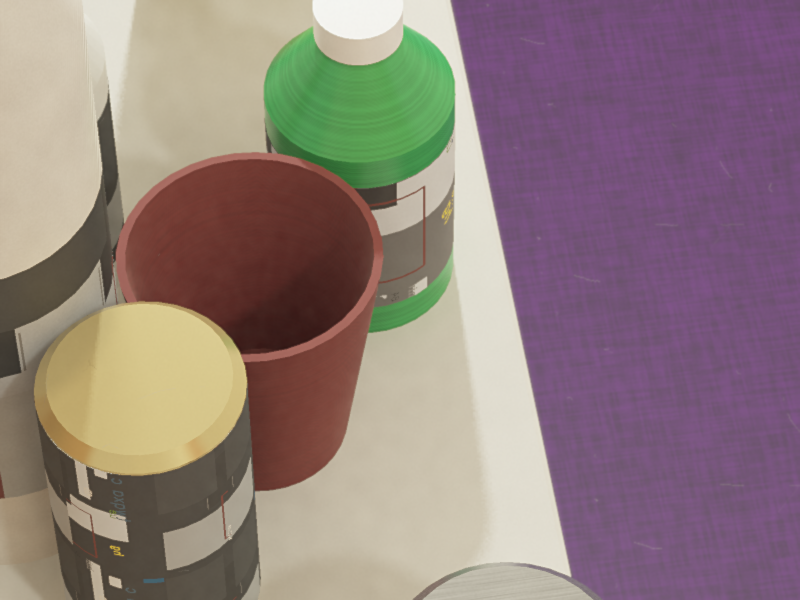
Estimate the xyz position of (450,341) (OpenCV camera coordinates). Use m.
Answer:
(0.018, 0.015, 1.174)

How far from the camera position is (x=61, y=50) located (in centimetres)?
94.7

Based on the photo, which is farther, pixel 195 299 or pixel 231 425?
pixel 195 299

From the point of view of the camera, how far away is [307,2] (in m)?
1.27

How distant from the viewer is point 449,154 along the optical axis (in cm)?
113.0

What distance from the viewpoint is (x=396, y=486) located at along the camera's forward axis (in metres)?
1.14

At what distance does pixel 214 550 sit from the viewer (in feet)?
3.43

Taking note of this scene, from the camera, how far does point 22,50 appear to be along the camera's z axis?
936 mm

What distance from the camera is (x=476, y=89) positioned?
7.476 ft

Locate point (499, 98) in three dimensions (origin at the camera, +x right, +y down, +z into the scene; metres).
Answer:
(0.069, -0.140, 2.273)

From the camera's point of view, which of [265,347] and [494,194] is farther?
[494,194]

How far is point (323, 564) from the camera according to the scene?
111.6 cm

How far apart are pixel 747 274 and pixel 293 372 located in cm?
114.6

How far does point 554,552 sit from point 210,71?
252 millimetres

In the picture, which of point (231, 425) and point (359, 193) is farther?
point (359, 193)

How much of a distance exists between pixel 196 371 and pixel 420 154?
0.14m

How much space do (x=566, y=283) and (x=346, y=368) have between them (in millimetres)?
1093

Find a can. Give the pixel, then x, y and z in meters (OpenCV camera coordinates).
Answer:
[149, 457], at (-0.076, 0.048, 0.996)
